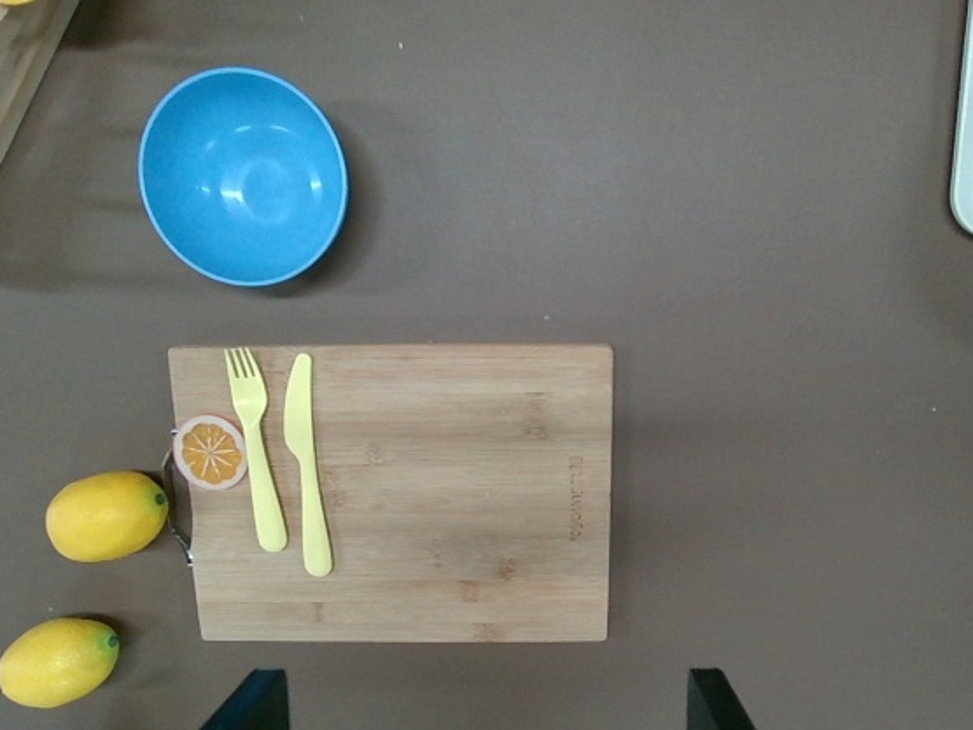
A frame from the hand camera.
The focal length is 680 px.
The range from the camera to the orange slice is 50.9 cm.
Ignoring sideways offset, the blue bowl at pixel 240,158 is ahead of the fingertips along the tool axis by 32.3 cm.
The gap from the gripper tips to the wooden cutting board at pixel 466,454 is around 35.4 cm.
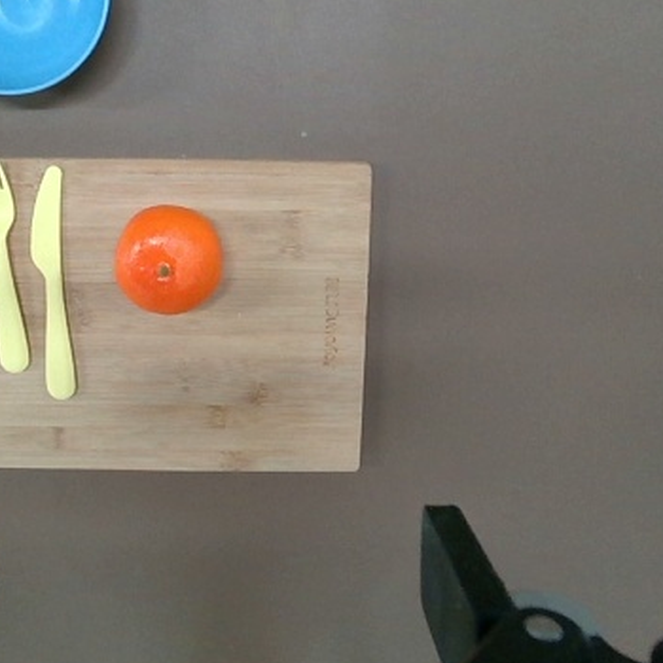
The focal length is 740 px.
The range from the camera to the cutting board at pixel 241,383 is 55.2 cm.
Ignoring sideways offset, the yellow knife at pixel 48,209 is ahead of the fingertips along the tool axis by 36.9 cm.
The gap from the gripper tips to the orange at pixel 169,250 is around 32.3 cm.
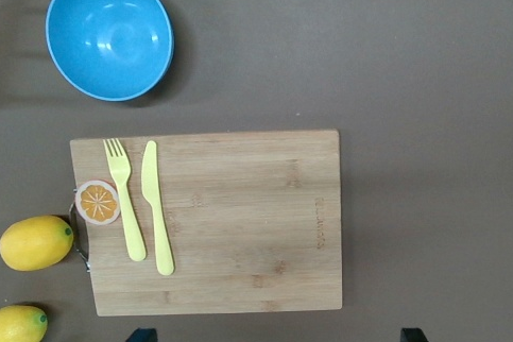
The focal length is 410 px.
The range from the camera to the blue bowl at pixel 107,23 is 46.8 cm.
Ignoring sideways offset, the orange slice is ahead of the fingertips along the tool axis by 34.9 cm.
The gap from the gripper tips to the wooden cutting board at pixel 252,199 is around 35.6 cm.
